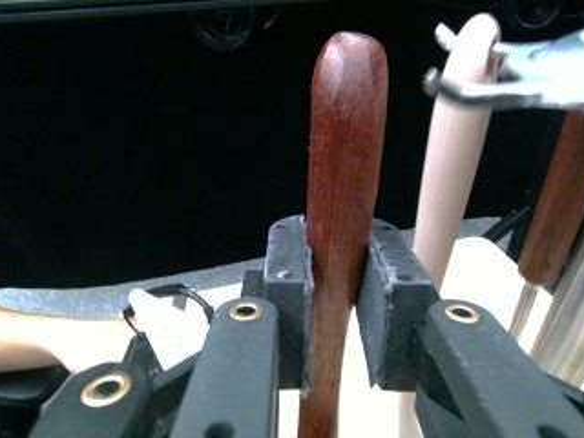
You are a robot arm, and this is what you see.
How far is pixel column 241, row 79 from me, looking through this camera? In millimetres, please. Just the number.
1042
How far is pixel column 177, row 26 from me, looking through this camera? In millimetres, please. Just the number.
936
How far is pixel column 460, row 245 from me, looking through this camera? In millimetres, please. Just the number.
658
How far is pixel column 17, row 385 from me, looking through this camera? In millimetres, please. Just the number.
420
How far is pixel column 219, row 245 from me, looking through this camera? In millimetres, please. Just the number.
1356
